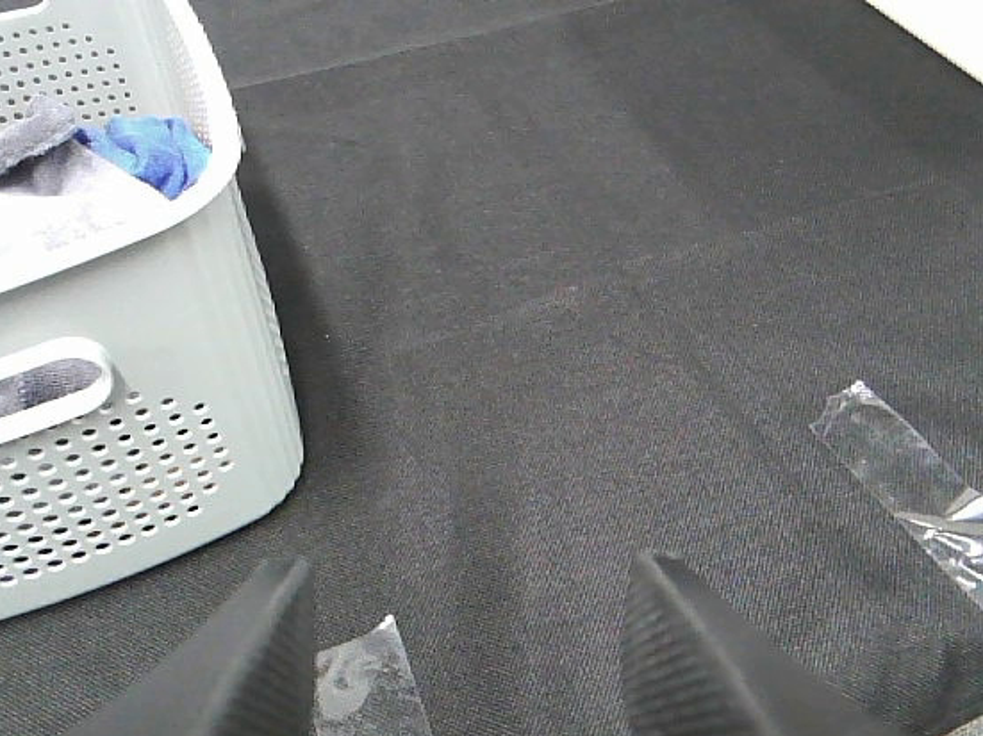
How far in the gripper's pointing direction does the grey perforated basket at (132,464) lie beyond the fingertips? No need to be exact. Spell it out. Twenty-three centimetres
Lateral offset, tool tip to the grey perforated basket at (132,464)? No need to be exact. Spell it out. Left fourteen centimetres
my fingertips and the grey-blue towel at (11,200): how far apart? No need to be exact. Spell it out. Forty-four centimetres
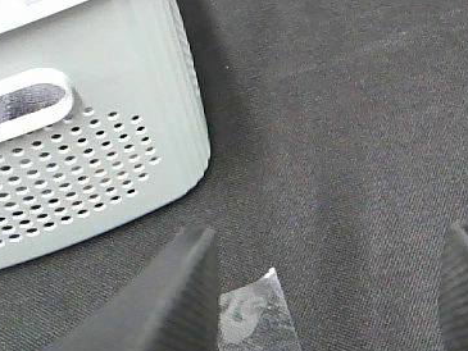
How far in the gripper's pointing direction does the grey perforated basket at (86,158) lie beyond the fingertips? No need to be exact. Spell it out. Twenty-three centimetres
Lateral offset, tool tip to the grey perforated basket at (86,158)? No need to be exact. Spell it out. Left fourteen centimetres
